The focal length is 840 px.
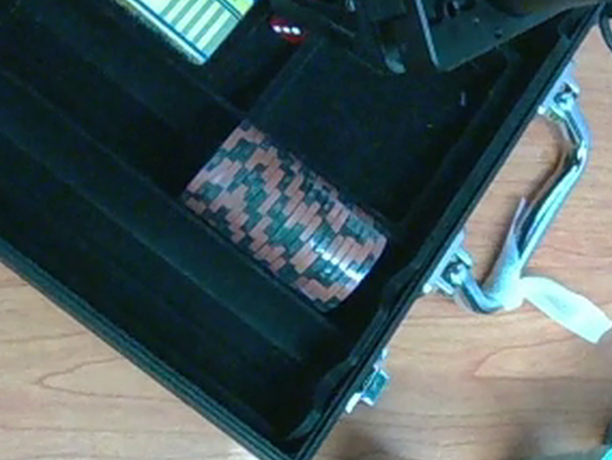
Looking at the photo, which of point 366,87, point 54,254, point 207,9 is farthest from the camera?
point 366,87

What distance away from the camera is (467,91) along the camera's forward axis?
1.197 feet

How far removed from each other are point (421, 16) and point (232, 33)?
112mm

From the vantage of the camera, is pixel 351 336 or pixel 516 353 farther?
pixel 516 353

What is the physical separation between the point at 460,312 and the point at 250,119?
121mm

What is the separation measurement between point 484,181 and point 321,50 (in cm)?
8.6

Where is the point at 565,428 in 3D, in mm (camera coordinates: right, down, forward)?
(111, 85, 362)

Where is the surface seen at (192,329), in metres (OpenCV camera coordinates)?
(-0.042, 0.037, 0.310)

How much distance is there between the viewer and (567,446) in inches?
14.21

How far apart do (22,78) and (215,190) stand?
8.3 cm

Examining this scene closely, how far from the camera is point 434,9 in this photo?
248 millimetres

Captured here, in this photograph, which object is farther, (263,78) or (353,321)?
(263,78)

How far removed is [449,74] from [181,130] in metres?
0.123

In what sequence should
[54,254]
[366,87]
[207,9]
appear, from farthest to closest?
[366,87], [207,9], [54,254]

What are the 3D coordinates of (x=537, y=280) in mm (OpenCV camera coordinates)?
(99, 21, 361)

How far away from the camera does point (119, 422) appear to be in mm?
310

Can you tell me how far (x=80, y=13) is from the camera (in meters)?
0.314

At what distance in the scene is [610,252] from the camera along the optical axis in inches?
15.15

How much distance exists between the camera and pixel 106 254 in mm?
307

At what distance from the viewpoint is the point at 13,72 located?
301 mm

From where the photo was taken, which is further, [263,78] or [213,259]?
[263,78]

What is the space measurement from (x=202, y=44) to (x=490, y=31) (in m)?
0.113

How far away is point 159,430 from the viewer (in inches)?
12.35
